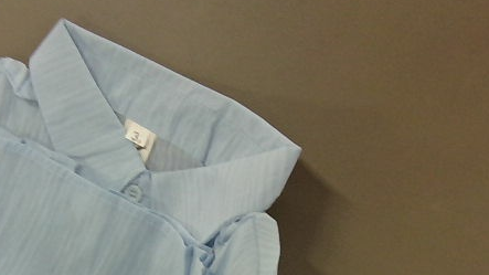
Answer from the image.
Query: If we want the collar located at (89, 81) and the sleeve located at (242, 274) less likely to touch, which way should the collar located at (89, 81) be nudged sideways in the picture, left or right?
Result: left
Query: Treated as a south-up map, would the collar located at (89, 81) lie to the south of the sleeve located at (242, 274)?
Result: yes
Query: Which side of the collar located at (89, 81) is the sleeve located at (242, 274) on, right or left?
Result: right
